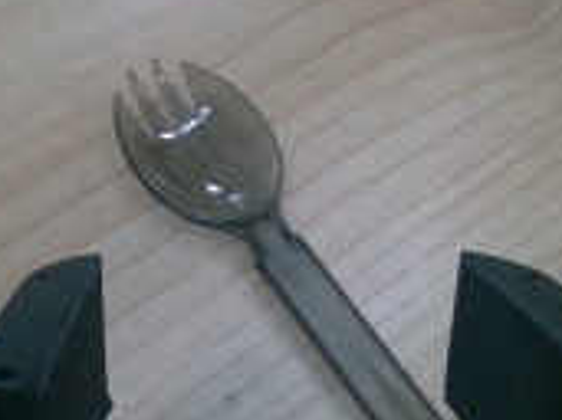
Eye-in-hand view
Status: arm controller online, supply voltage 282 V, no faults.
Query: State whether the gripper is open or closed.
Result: The gripper is open, with its two fingers apart.
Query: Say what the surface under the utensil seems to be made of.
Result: The surface seems to be made of light-coloured wood.
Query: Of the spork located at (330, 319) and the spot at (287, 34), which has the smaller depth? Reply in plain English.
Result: The spork located at (330, 319).
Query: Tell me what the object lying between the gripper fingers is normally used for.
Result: It is normally used for eating food, both scooping and spearing it.
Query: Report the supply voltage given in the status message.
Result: The supply voltage is 282 V.
